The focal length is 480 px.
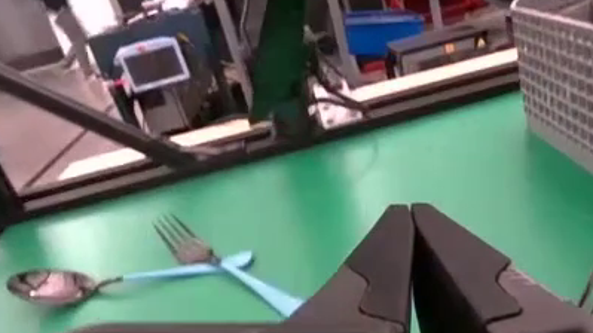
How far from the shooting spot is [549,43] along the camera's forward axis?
1.220 feet

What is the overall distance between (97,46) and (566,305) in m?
2.537

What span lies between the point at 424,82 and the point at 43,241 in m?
0.490

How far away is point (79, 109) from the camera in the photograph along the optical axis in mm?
556

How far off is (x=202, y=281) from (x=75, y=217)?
248 millimetres

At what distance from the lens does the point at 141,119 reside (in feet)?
8.573

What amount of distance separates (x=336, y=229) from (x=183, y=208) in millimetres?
187

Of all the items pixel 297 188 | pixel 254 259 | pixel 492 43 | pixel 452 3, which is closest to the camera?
pixel 254 259

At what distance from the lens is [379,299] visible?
2.47 inches

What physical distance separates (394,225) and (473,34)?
7.372 feet

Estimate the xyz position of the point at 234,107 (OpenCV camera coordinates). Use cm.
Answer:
(-32.9, -32.2, 266.0)

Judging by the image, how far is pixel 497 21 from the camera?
227.0 centimetres

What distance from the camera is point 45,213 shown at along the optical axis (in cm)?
60.3

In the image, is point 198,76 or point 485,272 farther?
point 198,76

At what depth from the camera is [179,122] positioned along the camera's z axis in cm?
260.5

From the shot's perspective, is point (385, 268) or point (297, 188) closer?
point (385, 268)

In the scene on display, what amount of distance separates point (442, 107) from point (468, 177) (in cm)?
16.9

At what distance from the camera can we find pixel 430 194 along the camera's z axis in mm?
424

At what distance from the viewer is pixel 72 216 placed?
585 mm

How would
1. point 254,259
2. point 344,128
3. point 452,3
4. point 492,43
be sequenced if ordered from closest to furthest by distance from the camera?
point 254,259 → point 344,128 → point 492,43 → point 452,3

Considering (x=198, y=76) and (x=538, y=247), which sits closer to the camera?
(x=538, y=247)

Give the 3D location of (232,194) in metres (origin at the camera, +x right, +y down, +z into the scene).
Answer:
(-0.066, 0.029, 0.527)

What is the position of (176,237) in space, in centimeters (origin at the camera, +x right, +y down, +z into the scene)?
(-11.0, 6.5, 47.1)
